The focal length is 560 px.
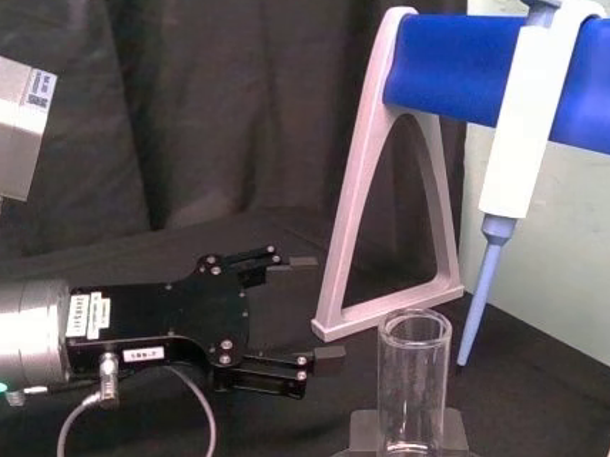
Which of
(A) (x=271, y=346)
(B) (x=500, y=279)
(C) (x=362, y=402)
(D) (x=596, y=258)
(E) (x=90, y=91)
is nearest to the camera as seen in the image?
(C) (x=362, y=402)

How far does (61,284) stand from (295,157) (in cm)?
51.2

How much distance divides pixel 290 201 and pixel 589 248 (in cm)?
43.2

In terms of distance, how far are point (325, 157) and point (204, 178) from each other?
0.17 m

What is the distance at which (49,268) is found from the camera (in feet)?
2.17

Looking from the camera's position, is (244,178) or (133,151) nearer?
(133,151)

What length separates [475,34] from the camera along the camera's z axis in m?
0.37

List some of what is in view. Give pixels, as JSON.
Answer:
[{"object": "tube", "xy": [414, 393]}]

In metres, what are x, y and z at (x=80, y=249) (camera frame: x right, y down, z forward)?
(-0.266, 0.026, 0.698)

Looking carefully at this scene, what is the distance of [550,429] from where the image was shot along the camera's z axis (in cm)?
38.6

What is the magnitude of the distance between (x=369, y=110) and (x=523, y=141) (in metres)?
0.17

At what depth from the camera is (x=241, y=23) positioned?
0.72 meters

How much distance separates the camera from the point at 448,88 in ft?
1.27

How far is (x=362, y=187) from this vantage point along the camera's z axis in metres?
0.47

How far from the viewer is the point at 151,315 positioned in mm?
321

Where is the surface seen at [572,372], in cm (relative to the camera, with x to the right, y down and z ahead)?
(22.1, 11.9, 44.0)

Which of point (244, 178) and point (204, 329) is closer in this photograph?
point (204, 329)

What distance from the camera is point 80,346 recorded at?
11.91 inches
